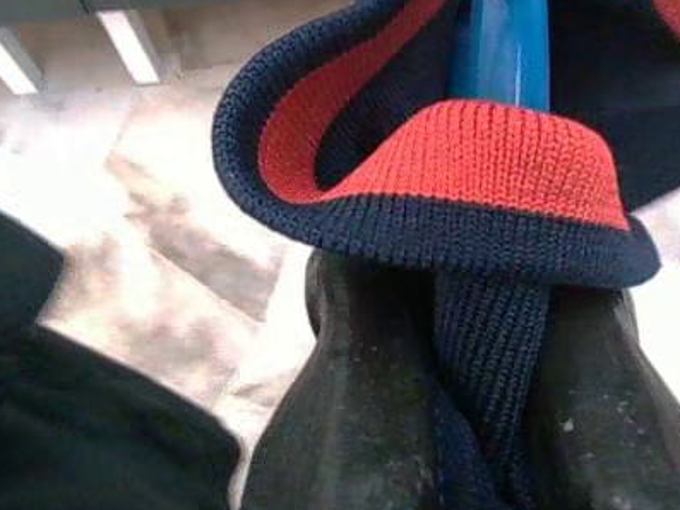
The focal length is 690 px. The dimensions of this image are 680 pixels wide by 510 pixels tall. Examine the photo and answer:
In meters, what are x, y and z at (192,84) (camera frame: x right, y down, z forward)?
(-0.223, -0.260, 1.070)

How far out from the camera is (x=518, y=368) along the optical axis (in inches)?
2.49

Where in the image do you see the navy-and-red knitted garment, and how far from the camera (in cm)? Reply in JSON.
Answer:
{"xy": [507, 177], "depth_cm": 6.4}

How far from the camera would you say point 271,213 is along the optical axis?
0.068m

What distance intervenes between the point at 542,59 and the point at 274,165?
0.042 meters

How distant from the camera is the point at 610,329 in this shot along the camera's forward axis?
6.4 centimetres

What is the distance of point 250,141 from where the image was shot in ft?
0.244

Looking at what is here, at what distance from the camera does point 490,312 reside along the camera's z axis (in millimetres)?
63

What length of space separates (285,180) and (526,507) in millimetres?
42

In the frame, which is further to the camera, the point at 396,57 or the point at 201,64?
the point at 201,64

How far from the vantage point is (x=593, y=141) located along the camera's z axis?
0.071m

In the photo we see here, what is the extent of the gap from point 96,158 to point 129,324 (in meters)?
0.275

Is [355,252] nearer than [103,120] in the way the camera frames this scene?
Yes

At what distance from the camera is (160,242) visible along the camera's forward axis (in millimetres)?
943

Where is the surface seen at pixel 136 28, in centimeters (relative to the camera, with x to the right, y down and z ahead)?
(-28.8, -32.3, 100.2)

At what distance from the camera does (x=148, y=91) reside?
3.536 feet

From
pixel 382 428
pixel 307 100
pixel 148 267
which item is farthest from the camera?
pixel 148 267

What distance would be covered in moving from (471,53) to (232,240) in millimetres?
851
